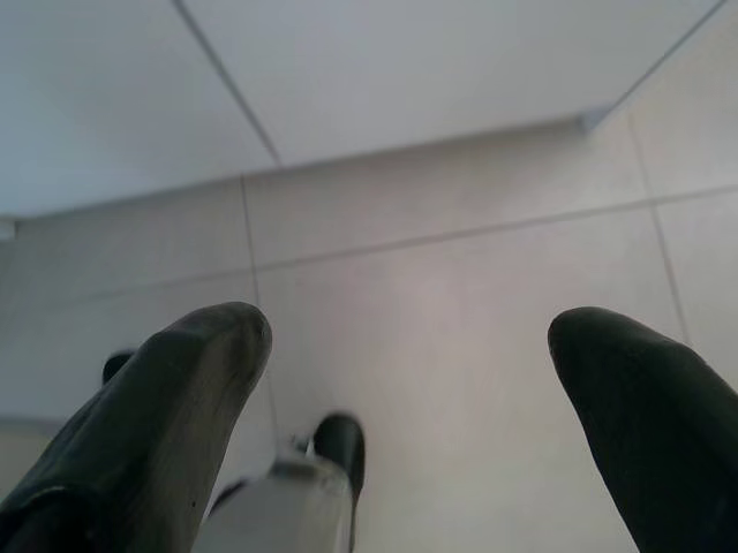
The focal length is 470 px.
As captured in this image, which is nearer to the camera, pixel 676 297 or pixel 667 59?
pixel 667 59

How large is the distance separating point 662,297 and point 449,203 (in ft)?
0.993

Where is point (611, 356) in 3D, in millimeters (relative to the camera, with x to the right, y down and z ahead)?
(42, 15, 81)

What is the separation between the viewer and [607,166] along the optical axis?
0.622 metres

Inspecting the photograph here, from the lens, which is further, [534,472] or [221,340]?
[534,472]

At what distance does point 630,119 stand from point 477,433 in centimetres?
46.6

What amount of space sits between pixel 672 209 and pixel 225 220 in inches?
23.68

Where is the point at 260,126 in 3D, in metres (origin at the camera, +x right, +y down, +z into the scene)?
(-0.101, -0.134, 0.424)

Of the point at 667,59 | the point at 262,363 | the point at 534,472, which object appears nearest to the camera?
the point at 262,363

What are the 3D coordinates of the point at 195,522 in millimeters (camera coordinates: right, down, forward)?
(-27, 39, 72)

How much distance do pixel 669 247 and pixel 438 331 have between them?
1.058 ft

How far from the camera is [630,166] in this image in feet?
2.032

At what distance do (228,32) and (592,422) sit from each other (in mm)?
304

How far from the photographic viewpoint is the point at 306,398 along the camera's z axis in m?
0.615

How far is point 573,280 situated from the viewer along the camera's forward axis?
2.000ft

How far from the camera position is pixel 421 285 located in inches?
24.19

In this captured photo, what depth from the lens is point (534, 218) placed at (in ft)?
2.033

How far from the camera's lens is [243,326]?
0.298ft

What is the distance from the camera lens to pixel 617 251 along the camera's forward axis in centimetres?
61.1

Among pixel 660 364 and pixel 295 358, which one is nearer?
pixel 660 364

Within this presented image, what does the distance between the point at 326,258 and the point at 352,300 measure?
6.6 cm

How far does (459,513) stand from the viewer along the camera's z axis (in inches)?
23.01

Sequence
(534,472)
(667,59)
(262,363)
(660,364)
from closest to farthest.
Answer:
(660,364)
(262,363)
(667,59)
(534,472)
